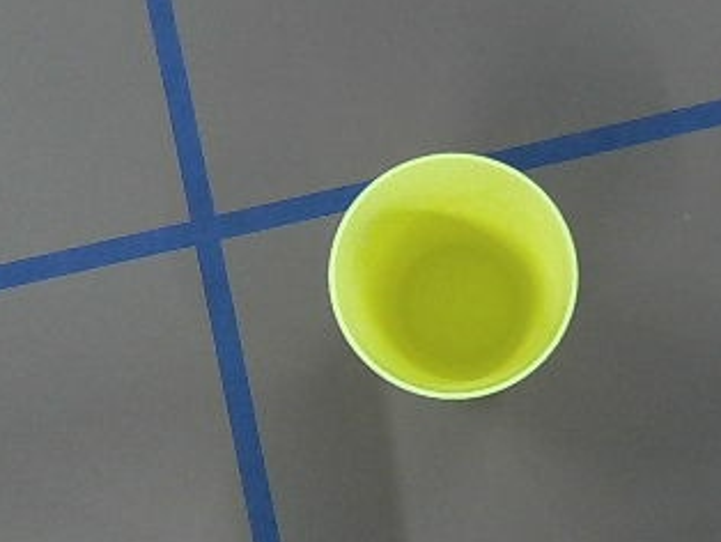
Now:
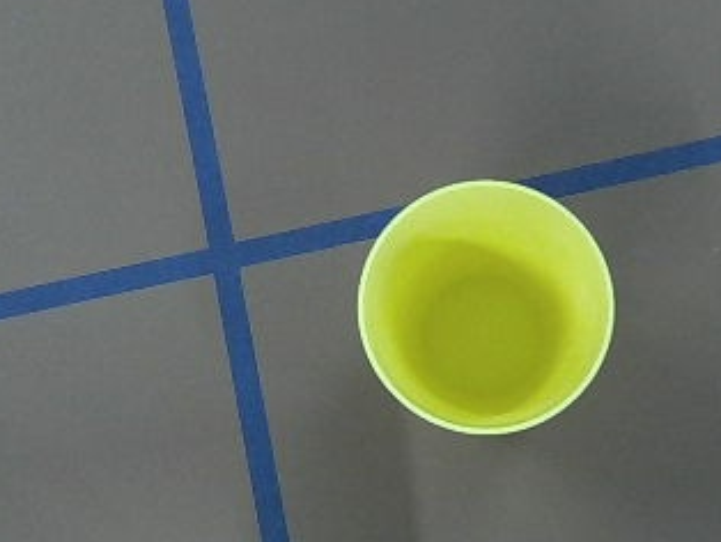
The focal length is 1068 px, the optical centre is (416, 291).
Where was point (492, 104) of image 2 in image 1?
[467, 76]
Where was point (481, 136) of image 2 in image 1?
[456, 108]
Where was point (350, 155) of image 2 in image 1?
[328, 128]
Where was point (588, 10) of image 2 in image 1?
out of view
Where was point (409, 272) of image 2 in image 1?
[384, 241]
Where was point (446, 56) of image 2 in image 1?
[422, 29]
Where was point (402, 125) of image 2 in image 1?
[379, 98]
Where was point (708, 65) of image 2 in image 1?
[678, 36]
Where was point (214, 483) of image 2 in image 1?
[199, 449]
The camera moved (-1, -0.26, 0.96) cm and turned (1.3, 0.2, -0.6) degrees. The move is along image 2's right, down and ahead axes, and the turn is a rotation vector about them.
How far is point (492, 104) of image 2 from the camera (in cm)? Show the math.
Match in image 1: (467, 76)
Lens distortion: small
Without the rotation = (467, 76) rotated by (-1.3, -0.2, 0.6) degrees = (465, 102)
Parallax in x = 465 - 492 = -27 px
Pixels from centre = 465 - 416 = 49 px
Depth = (focal length × move right - pixels from centre × move ahead) / parallax = (1068 × (-1) - 49 × 0.96) / (-27) = (-1068 - 47.04) / (-27) = -1115.04 / (-27) = 41.3 cm
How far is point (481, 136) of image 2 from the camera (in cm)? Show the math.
Match in image 1: (456, 108)
Lens distortion: small
Without the rotation = (456, 108) rotated by (-1.3, -0.2, 0.6) degrees = (454, 133)
Parallax in x = 454 - 481 = -27 px
Pixels from centre = 454 - 416 = 38 px
Depth = (focal length × move right - pixels from centre × move ahead) / parallax = (1068 × (-1) - 38 × 0.96) / (-27) = (-1068 - 36.48) / (-27) = -1104.48 / (-27) = 40.9 cm
